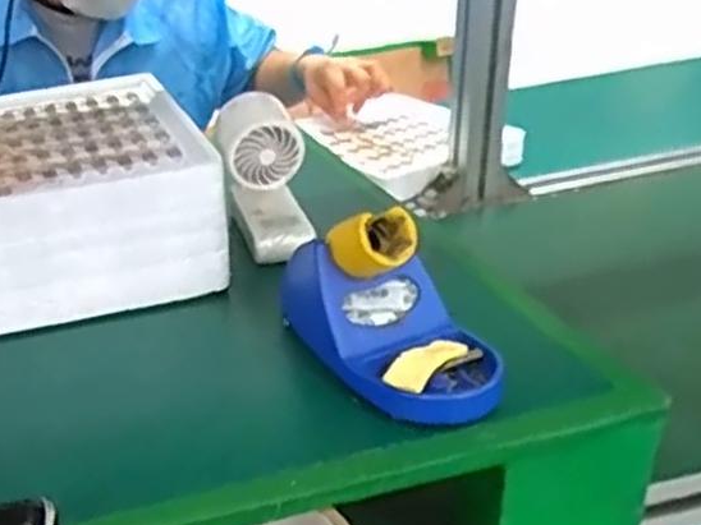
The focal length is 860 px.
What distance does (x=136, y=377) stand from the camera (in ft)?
1.739

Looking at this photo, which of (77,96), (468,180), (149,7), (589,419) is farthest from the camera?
(149,7)

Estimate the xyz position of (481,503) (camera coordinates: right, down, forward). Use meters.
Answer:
(0.066, 0.134, 0.511)

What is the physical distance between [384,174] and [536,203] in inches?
6.44

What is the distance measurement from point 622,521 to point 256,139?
0.338 metres

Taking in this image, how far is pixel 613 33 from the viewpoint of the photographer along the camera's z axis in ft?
8.754

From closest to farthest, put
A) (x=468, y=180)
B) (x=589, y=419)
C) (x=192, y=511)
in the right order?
(x=192, y=511), (x=589, y=419), (x=468, y=180)

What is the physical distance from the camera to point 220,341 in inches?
22.38

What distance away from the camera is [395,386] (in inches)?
19.37

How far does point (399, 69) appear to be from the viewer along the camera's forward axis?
223.1 cm

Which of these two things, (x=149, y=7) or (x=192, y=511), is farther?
(x=149, y=7)

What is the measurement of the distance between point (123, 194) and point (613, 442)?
1.017ft

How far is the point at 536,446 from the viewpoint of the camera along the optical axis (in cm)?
48.4

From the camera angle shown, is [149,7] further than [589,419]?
Yes

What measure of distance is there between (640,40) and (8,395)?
249.2 cm

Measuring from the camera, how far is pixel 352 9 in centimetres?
214.4

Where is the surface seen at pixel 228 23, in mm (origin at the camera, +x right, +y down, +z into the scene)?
(-174, -332, 1194)

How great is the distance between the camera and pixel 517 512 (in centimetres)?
50.7

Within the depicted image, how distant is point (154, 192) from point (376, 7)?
5.638 ft

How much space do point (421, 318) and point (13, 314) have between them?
259 mm

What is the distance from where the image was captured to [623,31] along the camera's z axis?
267.4 centimetres

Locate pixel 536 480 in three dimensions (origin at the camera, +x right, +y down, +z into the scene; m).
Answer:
(0.091, 0.116, 0.498)
